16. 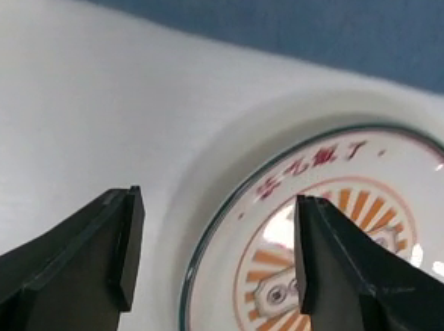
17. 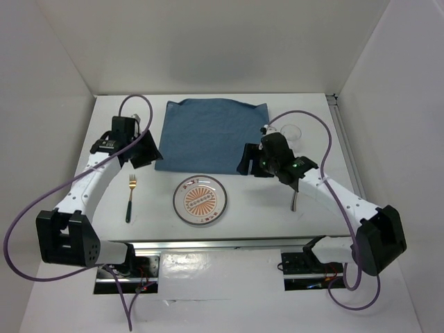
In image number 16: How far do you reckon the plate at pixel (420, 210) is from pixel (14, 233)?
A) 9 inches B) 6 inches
A) 9 inches

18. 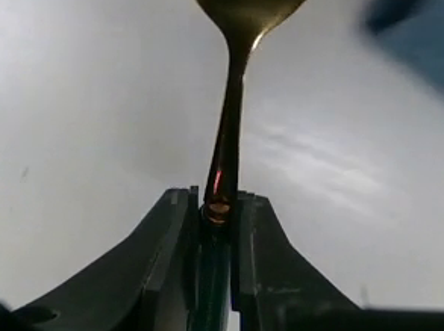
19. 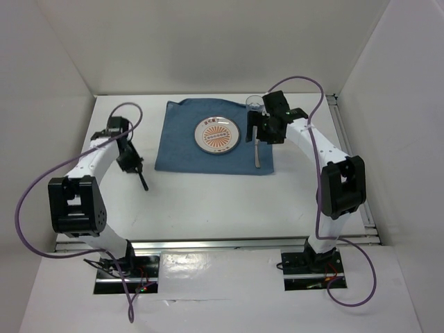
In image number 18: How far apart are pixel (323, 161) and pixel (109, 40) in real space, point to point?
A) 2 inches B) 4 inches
B) 4 inches

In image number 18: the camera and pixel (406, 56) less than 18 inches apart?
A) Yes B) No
A) Yes

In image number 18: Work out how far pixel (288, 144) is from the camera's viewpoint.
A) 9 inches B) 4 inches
A) 9 inches

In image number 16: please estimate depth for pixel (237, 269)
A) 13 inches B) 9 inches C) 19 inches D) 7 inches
A) 13 inches

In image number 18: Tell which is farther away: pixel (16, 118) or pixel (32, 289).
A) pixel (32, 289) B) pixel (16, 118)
A) pixel (32, 289)

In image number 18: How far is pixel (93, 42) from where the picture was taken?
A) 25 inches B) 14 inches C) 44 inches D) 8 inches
D) 8 inches

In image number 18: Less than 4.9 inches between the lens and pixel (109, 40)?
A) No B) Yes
A) No

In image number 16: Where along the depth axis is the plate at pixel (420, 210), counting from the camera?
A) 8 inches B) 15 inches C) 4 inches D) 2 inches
B) 15 inches

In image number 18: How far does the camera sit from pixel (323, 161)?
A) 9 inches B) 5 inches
A) 9 inches

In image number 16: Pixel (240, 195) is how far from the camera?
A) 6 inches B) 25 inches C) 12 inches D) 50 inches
C) 12 inches

